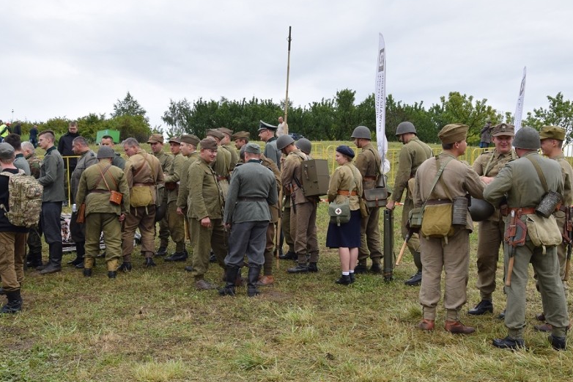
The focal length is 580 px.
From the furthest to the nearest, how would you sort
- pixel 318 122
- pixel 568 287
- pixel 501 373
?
pixel 318 122 > pixel 568 287 > pixel 501 373

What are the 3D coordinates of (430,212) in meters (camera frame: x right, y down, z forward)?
(1.38, 0.20, 5.53)

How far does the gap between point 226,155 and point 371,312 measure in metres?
3.43

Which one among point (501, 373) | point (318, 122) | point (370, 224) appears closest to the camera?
point (501, 373)

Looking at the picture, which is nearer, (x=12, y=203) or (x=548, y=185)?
(x=548, y=185)

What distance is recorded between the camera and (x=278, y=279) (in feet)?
26.4

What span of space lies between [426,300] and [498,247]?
3.86ft

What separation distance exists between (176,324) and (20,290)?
98.1 inches

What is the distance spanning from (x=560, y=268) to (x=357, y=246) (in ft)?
8.63

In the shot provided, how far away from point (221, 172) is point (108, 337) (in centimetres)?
352

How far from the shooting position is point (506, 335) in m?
5.46

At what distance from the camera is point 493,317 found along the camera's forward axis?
6151 mm

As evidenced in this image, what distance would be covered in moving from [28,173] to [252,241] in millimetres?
3507

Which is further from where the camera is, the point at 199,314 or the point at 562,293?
the point at 199,314

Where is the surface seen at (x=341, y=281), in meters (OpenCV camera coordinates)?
(0.73, 1.21, 7.70)

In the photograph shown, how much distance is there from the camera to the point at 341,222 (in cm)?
752

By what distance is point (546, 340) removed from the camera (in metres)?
5.14

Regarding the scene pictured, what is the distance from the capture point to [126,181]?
826cm

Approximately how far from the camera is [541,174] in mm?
4984

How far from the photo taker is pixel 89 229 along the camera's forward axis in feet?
26.9

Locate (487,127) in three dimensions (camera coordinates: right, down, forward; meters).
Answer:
(7.51, -2.35, 21.53)

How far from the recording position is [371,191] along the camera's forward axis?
315 inches

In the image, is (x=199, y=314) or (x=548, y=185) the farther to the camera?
(x=199, y=314)
